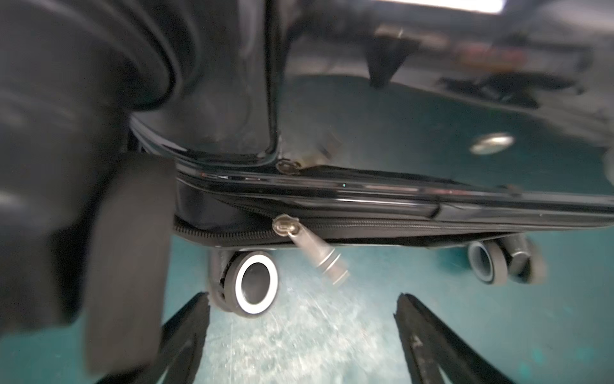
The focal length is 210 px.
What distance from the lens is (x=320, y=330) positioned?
0.243 metres

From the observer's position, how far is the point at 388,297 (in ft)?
0.864

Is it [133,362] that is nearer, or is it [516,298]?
[133,362]

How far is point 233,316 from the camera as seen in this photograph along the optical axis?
23.1cm

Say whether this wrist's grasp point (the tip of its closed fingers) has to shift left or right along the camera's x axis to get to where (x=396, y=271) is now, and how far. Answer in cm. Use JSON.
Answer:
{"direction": "right", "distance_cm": 11.6}

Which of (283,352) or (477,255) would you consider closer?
(283,352)

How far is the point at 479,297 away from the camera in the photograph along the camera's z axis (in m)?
0.283

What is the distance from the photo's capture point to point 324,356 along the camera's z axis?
0.783ft

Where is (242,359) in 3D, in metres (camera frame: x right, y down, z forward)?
(-0.065, 0.168, 0.225)

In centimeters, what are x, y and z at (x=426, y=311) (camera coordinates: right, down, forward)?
(4.6, 4.4, 8.1)

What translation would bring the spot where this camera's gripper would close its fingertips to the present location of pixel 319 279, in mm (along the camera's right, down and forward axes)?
(17, 50, 159)

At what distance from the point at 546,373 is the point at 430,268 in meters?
0.197

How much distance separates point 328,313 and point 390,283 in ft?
0.279

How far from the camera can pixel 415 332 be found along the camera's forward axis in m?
0.084

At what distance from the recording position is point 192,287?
23.0 centimetres

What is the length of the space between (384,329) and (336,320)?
59mm

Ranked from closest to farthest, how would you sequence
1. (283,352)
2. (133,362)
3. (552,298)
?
(133,362) < (283,352) < (552,298)

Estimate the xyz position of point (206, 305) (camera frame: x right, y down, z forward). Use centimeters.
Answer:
(-4.3, 4.7, 9.2)

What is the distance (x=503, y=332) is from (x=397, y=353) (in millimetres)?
153

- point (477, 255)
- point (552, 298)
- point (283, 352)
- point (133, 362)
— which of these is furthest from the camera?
point (552, 298)

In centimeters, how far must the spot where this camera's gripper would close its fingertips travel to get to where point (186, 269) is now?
19.1

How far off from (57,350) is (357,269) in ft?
1.008

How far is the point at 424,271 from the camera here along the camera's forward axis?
27.8cm

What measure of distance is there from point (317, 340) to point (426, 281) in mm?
154

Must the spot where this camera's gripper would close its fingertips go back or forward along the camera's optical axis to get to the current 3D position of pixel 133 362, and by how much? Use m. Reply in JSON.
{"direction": "back", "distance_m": 0.042}

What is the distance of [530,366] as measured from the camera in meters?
0.276

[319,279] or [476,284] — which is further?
[476,284]
